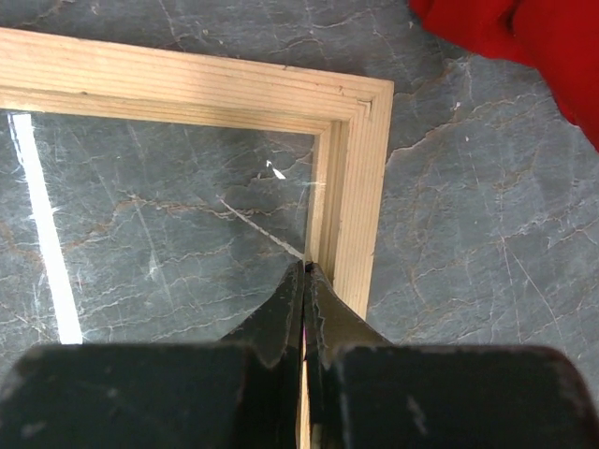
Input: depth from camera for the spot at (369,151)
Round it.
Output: roughly 0.14 m
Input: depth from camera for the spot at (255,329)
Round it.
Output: roughly 0.08 m
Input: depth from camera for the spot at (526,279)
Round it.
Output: roughly 0.19 m
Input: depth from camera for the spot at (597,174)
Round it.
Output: roughly 0.19 m
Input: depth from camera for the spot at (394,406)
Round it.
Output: roughly 0.03 m
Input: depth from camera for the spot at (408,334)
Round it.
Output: roughly 0.18 m
